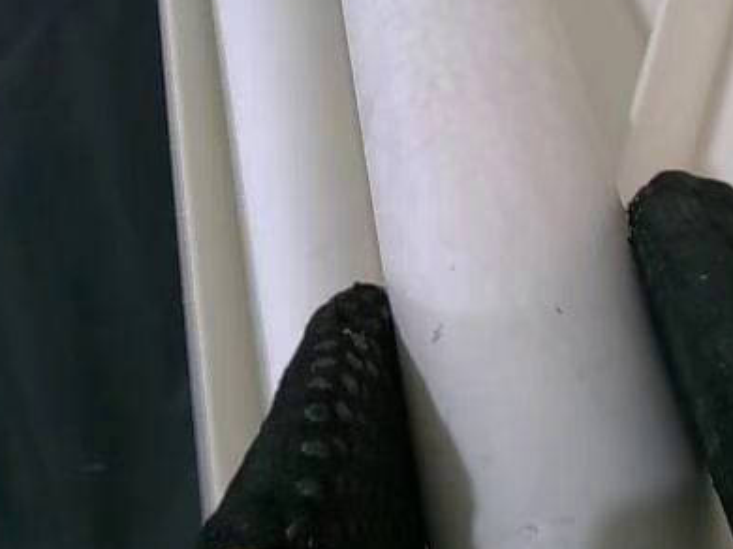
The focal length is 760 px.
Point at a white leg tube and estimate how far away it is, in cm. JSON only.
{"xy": [561, 478], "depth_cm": 7.5}
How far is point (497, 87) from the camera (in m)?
0.095
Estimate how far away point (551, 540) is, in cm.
7.4
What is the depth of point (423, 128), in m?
0.095
